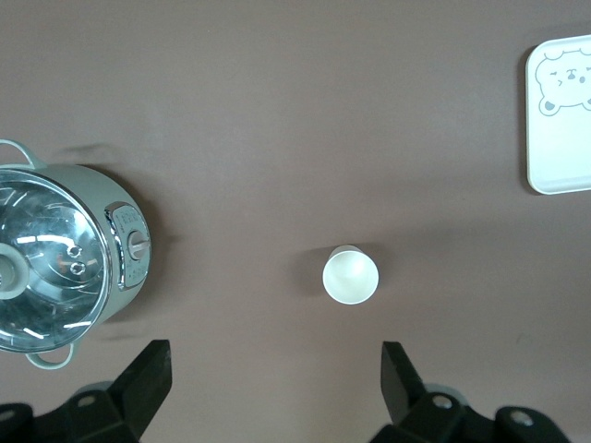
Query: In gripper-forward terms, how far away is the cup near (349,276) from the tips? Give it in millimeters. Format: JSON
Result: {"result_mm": 350}
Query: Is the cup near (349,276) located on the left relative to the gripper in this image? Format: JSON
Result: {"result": false}
